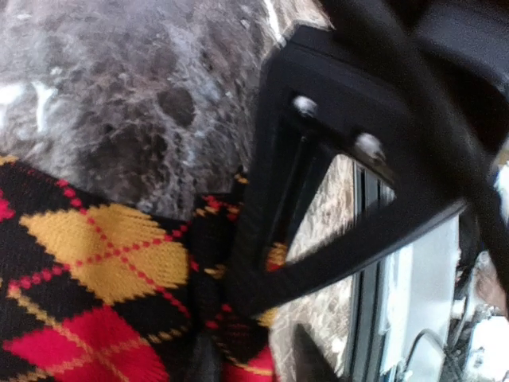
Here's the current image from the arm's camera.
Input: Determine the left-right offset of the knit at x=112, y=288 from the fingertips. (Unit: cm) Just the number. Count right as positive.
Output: -4.4
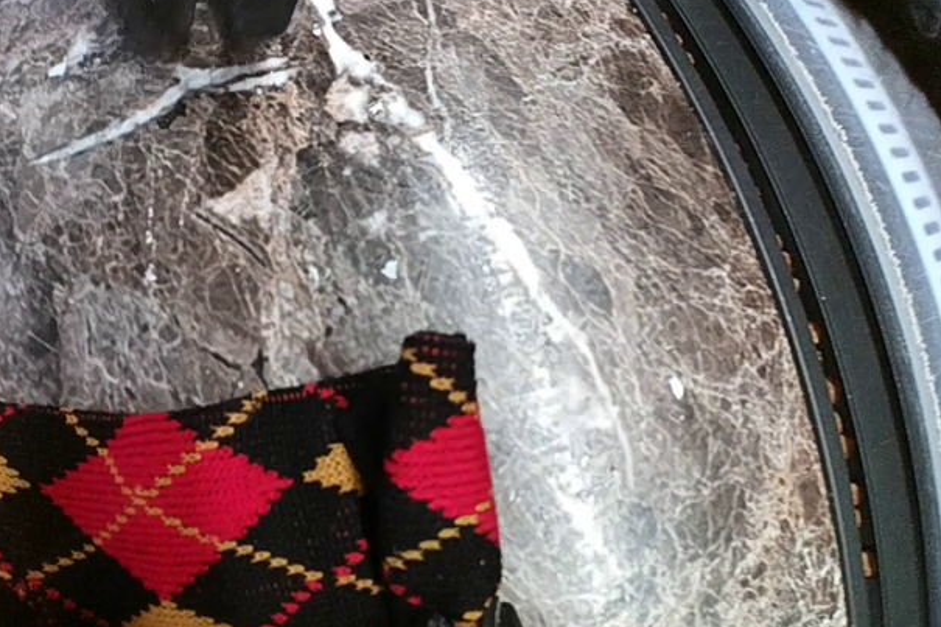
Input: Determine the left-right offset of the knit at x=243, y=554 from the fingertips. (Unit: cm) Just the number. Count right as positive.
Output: -4.0
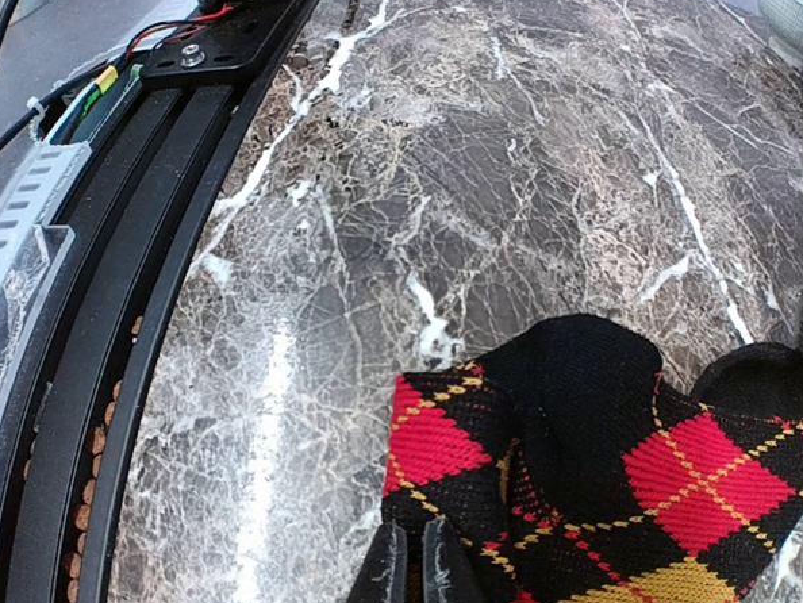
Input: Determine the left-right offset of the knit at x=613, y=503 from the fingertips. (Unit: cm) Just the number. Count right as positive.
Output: +4.5
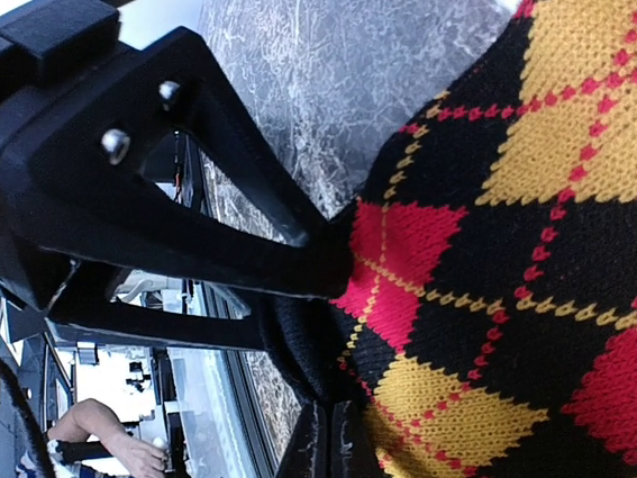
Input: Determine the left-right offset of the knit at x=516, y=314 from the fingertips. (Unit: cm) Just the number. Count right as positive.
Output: +2.8
